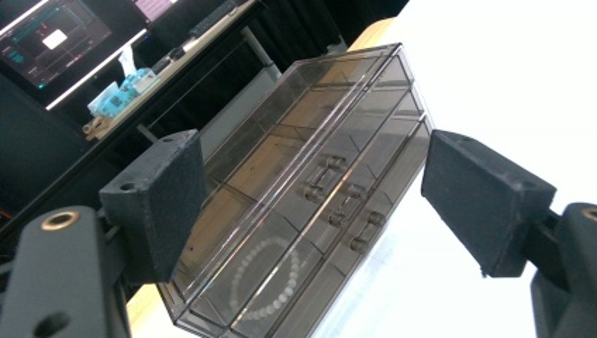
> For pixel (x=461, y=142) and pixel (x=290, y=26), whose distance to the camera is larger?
Pixel (x=290, y=26)
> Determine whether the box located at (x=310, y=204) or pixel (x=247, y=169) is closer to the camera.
The box located at (x=310, y=204)
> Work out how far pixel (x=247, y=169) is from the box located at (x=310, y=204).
0.104 m
